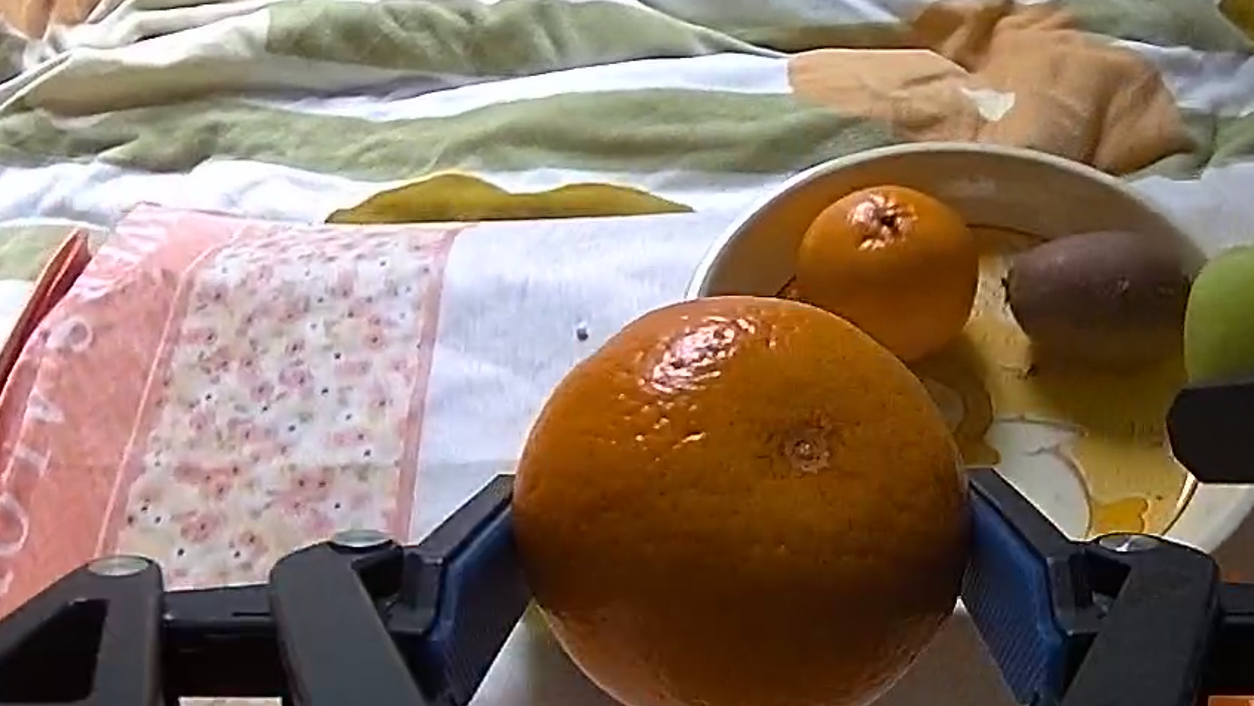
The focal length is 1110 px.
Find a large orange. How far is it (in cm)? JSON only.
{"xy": [743, 517], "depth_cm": 11.4}
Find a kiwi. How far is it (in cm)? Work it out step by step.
Position in the image: (1089, 296)
Edges: (1097, 234), (1097, 364)
Size in the image = 364 - 234 = 130 px
Actual size ≈ 4.4 cm
Distance = focal length × actual size / size in the image = 1110 × 4.4 / 130 = 37.6 cm
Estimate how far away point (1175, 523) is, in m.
0.316
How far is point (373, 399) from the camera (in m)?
0.376
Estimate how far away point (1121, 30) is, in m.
0.816
